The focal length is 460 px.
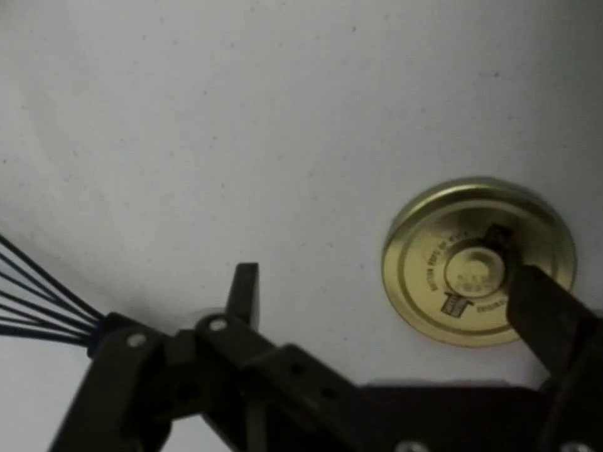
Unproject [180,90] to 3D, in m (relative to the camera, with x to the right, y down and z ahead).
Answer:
(-0.045, -0.050, 0.172)

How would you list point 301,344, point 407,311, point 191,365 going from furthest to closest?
point 301,344 → point 407,311 → point 191,365

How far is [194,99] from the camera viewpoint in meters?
0.172

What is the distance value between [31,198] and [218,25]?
114 mm

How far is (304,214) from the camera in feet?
0.592

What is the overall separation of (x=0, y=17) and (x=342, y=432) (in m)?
0.192

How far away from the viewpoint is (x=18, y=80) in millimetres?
182

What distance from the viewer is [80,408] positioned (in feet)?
0.283

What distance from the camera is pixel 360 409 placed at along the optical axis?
78 mm

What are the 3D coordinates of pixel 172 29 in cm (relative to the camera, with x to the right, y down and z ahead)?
(-4.6, -7.0, 16.4)

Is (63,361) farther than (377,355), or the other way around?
(63,361)

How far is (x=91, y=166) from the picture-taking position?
190mm

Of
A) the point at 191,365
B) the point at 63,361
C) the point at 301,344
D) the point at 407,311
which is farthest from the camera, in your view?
the point at 63,361

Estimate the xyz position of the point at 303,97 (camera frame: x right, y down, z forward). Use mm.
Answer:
(1, -46, 165)

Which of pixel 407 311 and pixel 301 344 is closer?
pixel 407 311

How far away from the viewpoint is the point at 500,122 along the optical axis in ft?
0.510

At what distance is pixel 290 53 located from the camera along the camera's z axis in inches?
6.30

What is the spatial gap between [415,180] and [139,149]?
108mm

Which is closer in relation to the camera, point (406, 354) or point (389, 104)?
point (389, 104)

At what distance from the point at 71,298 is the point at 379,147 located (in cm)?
14.7

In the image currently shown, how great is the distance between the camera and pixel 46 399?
0.245 meters

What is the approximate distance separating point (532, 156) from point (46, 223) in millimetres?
199
